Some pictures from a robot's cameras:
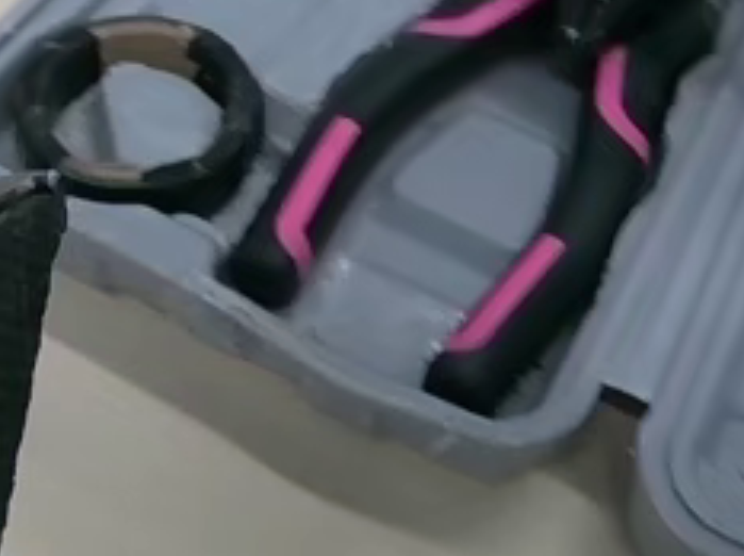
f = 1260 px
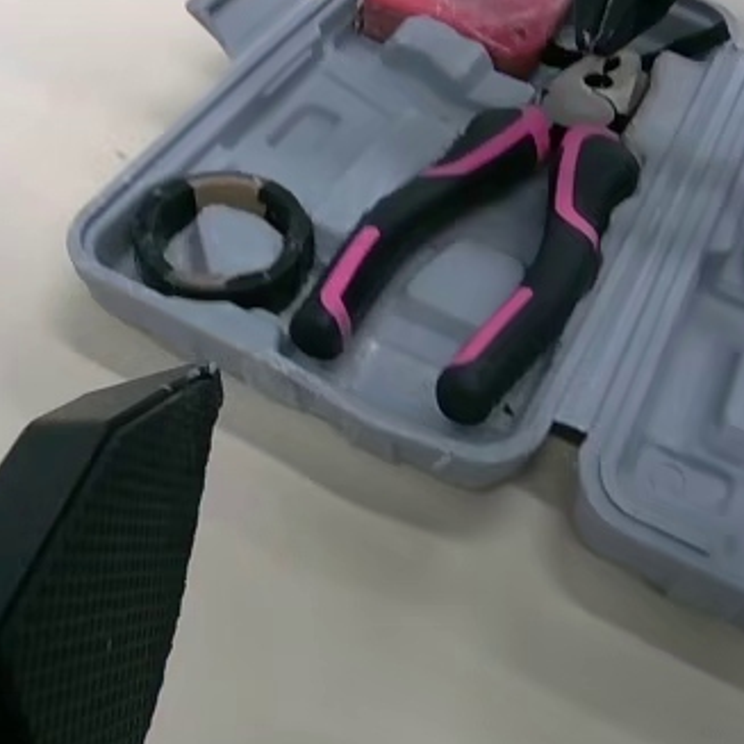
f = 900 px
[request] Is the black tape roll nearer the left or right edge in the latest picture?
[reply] left
